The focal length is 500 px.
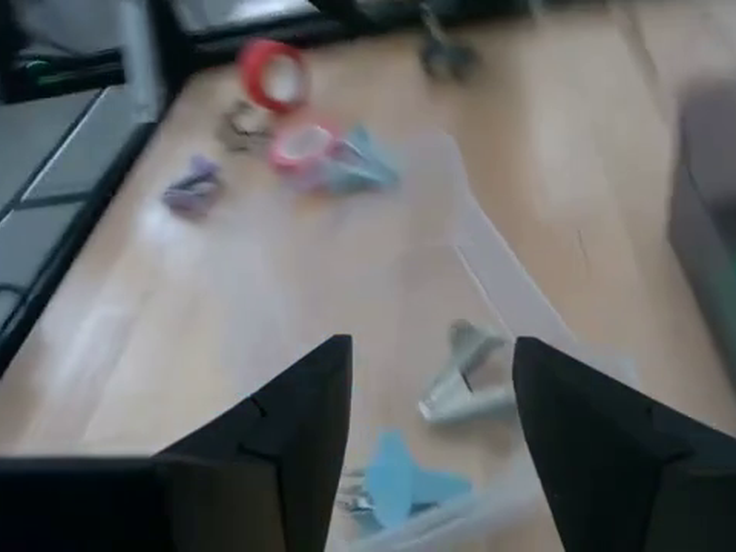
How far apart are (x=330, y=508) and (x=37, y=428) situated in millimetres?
307

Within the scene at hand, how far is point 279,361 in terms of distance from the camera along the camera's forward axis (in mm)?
302

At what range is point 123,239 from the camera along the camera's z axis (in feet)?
1.39

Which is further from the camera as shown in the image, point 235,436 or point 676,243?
point 676,243

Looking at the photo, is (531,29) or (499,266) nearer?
(499,266)

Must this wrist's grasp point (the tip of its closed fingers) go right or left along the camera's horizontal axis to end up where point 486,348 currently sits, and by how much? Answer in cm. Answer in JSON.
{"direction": "right", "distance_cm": 4.5}

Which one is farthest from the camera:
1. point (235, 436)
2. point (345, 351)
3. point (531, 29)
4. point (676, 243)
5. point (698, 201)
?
point (531, 29)

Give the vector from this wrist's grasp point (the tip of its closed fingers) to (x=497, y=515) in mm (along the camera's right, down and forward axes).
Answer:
(42, 88, 108)

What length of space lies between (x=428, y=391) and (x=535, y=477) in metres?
0.07

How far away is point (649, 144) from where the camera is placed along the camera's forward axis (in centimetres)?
34.0

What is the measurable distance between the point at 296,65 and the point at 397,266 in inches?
10.37

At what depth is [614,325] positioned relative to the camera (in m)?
0.26

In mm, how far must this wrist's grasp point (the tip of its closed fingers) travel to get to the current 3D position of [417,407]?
160

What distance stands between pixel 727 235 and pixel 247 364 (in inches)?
11.47

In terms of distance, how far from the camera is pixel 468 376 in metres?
0.26

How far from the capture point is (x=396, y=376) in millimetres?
274

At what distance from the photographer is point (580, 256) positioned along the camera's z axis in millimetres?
295

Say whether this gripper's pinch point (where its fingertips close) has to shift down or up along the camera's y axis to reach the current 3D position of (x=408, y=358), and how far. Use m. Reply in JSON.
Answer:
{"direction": "down", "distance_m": 0.028}

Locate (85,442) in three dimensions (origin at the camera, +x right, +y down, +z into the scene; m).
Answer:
(-0.166, 0.098, 0.300)

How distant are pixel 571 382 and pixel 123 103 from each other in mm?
652

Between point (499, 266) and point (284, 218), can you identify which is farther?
point (284, 218)

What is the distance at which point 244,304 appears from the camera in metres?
0.34

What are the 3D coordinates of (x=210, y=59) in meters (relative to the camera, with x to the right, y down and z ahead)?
(-0.188, -0.261, 0.606)

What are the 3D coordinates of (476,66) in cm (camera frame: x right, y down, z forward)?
(10.2, -19.6, 46.2)

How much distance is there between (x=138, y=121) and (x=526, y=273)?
46.1cm

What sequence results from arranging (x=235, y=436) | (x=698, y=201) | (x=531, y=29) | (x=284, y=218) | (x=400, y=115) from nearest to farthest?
(x=235, y=436) < (x=698, y=201) < (x=284, y=218) < (x=400, y=115) < (x=531, y=29)

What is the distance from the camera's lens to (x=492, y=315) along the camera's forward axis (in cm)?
28.4
